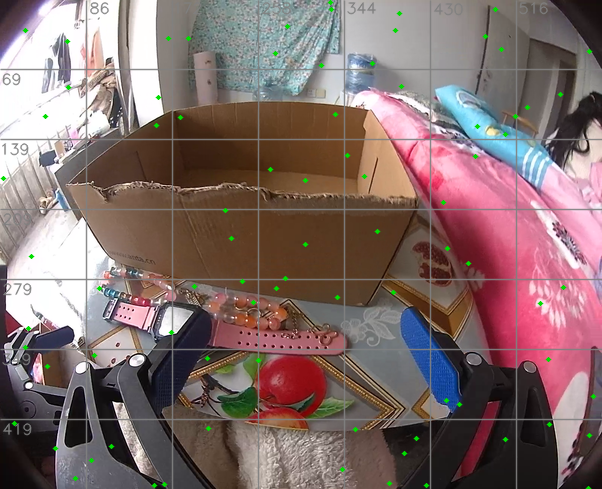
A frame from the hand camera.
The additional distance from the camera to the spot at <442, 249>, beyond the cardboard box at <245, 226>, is 11.3 centimeters.
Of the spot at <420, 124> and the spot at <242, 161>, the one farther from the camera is the spot at <420, 124>.
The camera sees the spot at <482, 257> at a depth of 26.1 centimeters.
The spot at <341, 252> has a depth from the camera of 15.1 centimeters.
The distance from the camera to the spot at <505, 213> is 25.9 centimeters.
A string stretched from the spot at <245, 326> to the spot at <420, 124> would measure 65.3 centimeters.
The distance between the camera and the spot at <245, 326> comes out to 18.0 centimeters.
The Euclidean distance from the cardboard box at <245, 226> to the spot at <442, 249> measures 23.5 centimeters.
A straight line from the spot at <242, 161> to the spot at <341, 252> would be 25.2 centimeters long.
